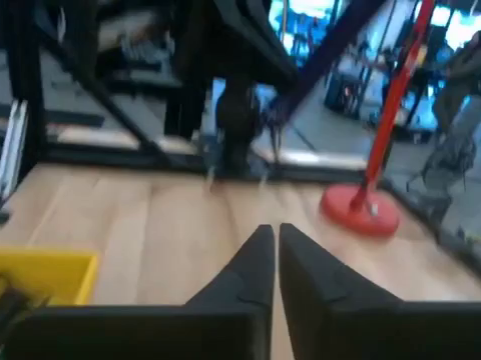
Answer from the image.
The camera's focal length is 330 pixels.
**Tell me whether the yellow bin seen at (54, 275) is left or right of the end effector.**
left

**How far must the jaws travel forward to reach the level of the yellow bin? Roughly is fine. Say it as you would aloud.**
sixteen centimetres

